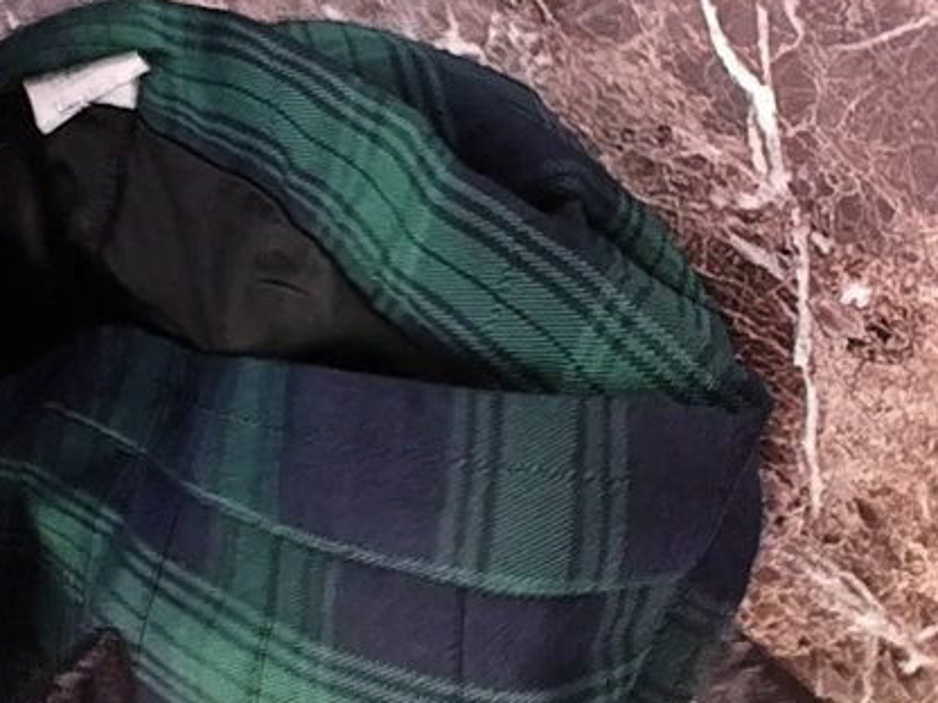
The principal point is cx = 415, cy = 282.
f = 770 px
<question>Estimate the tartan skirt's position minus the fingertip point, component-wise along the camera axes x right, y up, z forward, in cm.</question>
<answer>(-1.2, -1.7, 5.9)</answer>
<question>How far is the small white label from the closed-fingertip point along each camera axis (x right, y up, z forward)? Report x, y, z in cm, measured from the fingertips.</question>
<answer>(-9.6, 10.8, 11.4)</answer>
